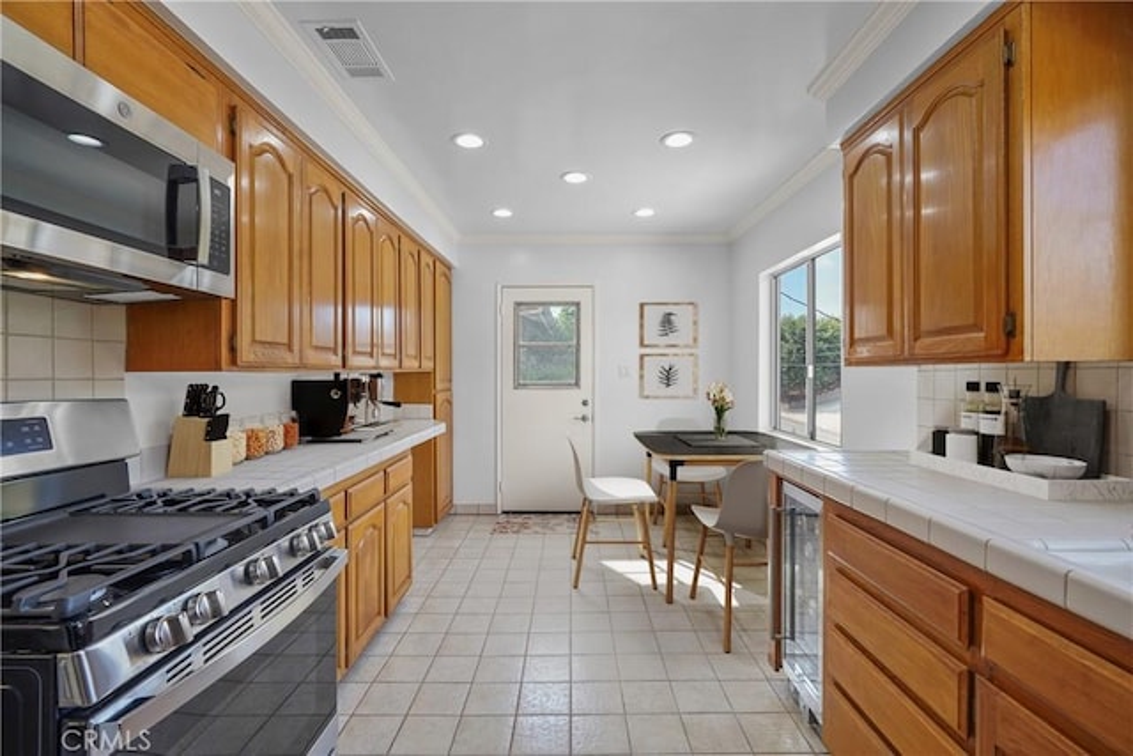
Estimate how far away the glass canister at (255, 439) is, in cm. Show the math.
Opposite edges: (255, 419), (257, 458)
Actual size ≈ 15.7 cm
Apparent size = √((257 − 255)² + (458 − 419)²) = 39 px
Focal length ≈ 540 px
Distance from the camera = focal length × actual size / apparent size = 540 × 15.7 / 39 = 217.4 cm
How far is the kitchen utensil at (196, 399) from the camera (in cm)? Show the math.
Opposite edges: (198, 383), (192, 416)
Actual size ≈ 12.1 cm
Apparent size = √((198 − 192)² + (416 − 383)²) = 34 px
Distance from the camera = focal length × actual size / apparent size = 540 × 12.1 / 34 = 192.2 cm
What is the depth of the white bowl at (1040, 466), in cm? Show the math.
Opposite edges: (1004, 462), (1086, 471)
Actual size ≈ 22.3 cm
Apparent size = √((1086 − 1004)² + (471 − 462)²) = 82 px
Distance from the camera = focal length × actual size / apparent size = 540 × 22.3 / 82 = 146.9 cm
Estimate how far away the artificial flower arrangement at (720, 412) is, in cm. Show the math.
Opposite edges: (714, 383), (725, 433)
Actual size ≈ 34.0 cm
Apparent size = √((725 − 714)² + (433 − 383)²) = 51 px
Distance from the camera = focal length × actual size / apparent size = 540 × 34.0 / 51 = 360.0 cm
